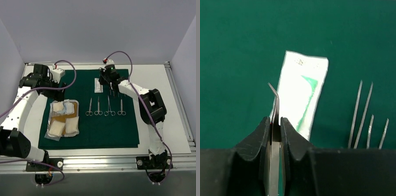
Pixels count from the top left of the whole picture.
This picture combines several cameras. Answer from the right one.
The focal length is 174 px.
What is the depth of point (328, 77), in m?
0.22
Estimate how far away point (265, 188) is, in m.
0.09
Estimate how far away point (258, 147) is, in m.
0.08
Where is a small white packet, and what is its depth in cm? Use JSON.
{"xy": [305, 90], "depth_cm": 23.1}
